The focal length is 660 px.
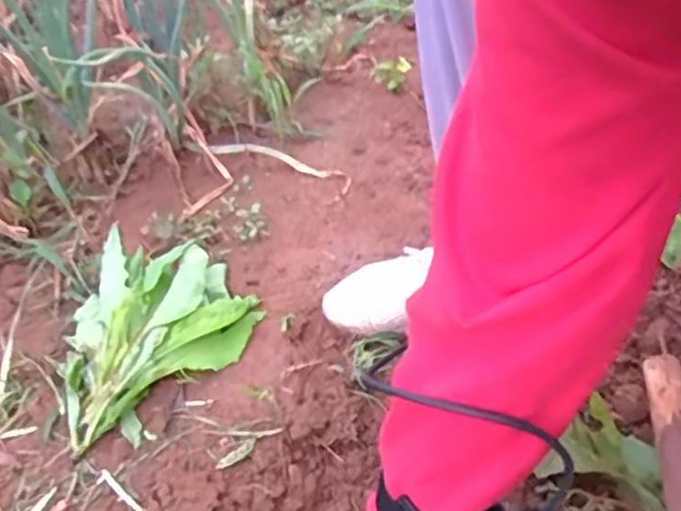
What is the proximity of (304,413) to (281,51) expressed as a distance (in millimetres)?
635

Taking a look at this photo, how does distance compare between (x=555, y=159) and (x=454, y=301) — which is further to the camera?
(x=454, y=301)

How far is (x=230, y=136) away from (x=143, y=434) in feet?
1.64

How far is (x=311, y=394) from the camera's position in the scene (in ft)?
2.12

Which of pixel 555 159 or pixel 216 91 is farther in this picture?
pixel 216 91

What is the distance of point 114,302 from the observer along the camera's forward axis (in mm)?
702

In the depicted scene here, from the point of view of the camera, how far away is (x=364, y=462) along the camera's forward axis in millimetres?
607

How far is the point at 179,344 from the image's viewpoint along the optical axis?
26.29 inches

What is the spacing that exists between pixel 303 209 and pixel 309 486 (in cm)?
37.8

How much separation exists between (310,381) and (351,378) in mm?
45

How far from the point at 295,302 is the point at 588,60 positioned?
527 millimetres

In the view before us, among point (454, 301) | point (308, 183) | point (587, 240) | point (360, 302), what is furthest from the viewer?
point (308, 183)

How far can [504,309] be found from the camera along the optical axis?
0.29m

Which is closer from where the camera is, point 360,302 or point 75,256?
point 360,302

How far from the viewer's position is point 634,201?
25.5 cm

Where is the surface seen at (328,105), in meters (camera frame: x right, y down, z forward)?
(-0.018, -0.230, 1.018)

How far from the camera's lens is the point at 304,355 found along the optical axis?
0.68m

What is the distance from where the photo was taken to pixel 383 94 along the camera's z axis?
1019mm

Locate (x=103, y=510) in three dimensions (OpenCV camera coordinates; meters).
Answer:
(-0.210, 0.225, 0.586)

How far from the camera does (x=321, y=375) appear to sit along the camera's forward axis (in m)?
0.67

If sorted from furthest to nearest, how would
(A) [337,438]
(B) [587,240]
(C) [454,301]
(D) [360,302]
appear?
(D) [360,302] → (A) [337,438] → (C) [454,301] → (B) [587,240]

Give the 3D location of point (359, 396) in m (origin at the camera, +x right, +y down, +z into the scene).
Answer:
(0.019, 0.136, 0.633)

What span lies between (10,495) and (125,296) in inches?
8.48
